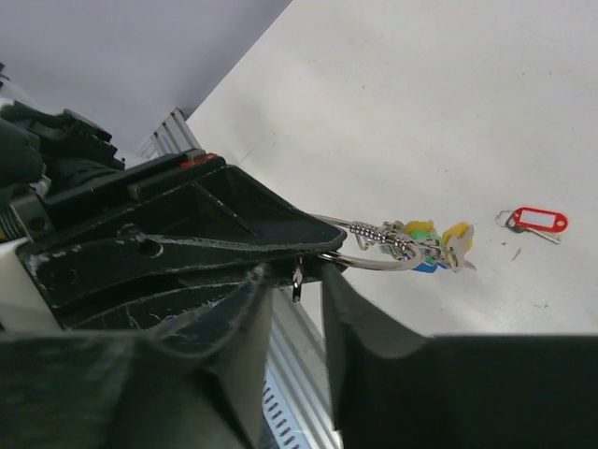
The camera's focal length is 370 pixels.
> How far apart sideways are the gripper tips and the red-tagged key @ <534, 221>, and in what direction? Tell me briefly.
From here, 246 mm to the right.
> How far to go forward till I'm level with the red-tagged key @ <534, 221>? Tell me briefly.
About 164 mm along the axis.
